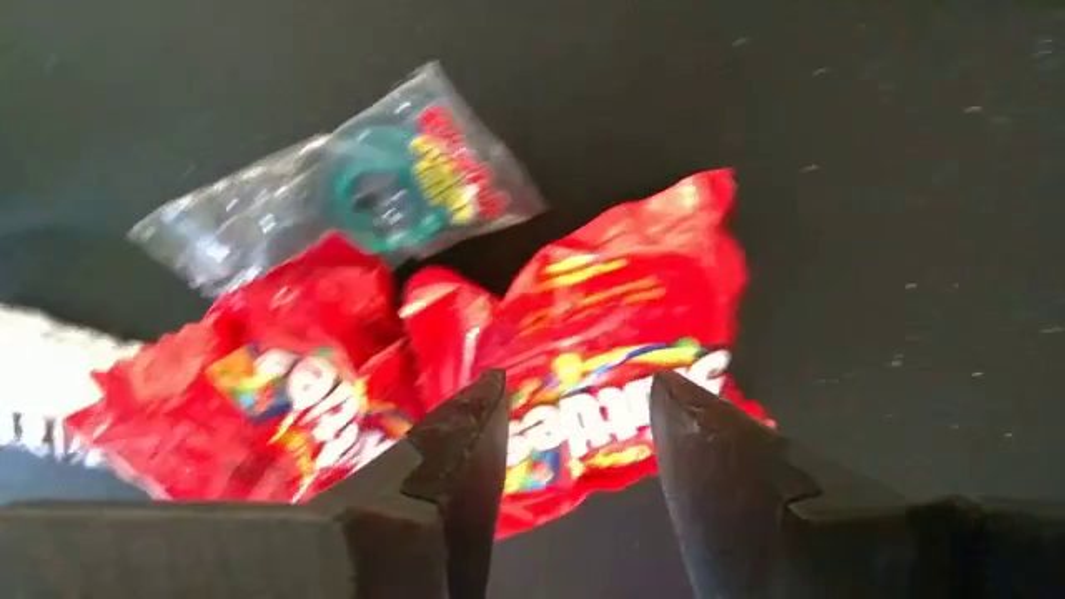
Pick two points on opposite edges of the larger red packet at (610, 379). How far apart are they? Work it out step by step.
Real size ≈ 5.4 cm
Edge pixels: (561, 240), (645, 475)
Size in the image = √((645 - 561)² + (475 - 240)²) = 250 px
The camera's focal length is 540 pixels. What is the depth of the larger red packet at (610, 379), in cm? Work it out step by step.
Distance = focal length × real size / size in the image = 540 × 5.4 / 250 = 11.7 cm
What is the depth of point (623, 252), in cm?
10.7
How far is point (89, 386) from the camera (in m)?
0.12
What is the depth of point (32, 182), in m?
0.11
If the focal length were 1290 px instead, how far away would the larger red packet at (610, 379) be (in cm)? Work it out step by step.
Distance = focal length × real size / size in the image = 1290 × 5.4 / 250 = 27.9 cm
